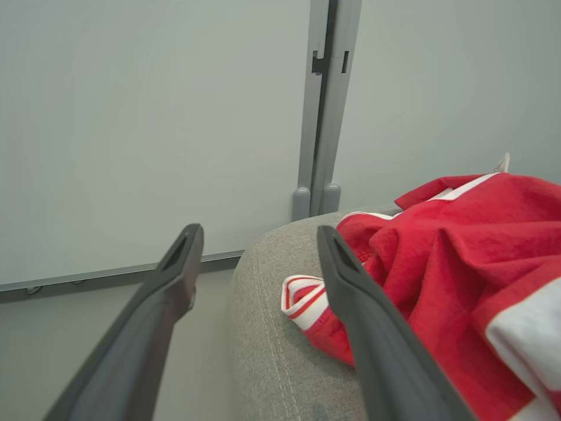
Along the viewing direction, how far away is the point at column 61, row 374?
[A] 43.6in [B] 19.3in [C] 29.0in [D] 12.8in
B
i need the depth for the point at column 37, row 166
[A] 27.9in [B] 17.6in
B
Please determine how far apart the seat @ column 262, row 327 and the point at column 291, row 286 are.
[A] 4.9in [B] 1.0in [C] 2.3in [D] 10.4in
C
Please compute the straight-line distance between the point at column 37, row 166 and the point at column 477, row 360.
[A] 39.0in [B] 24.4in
B
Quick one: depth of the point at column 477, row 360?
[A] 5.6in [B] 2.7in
A
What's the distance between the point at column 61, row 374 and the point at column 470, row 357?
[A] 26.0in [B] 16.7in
A
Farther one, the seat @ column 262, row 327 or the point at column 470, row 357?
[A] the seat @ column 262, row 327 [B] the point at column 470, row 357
A
